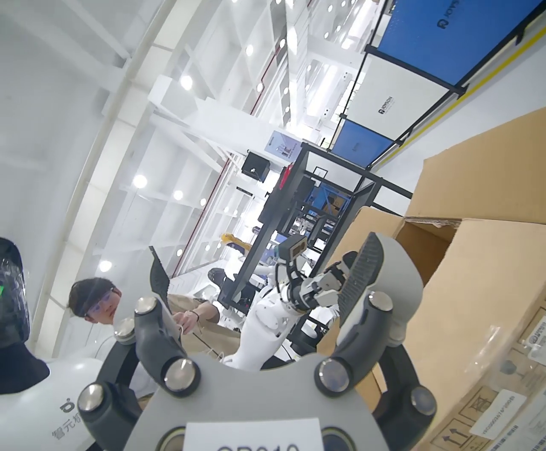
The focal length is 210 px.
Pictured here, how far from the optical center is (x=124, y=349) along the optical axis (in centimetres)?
7.2

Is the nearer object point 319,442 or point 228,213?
point 319,442

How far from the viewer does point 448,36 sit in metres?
1.632

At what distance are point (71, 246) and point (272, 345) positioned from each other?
4.248 meters

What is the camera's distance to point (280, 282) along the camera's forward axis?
0.446 m

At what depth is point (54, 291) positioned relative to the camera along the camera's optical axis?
331.3cm

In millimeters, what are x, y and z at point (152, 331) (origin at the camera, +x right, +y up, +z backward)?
(-38, -36, -68)

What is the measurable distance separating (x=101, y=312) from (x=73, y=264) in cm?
320.5

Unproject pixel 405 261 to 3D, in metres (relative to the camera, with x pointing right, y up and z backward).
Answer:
(0.054, -0.015, -0.080)

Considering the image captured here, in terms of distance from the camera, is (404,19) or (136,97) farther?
(136,97)

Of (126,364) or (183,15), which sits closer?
(126,364)

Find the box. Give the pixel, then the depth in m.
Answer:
(478, 274), 0.189 m

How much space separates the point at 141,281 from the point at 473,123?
8.197 feet

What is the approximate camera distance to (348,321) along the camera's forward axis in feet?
0.248

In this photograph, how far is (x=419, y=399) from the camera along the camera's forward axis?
0.062 meters

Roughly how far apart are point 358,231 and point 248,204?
5.378 metres

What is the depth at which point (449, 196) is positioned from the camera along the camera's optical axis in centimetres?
28.5

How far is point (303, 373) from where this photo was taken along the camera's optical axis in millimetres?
58
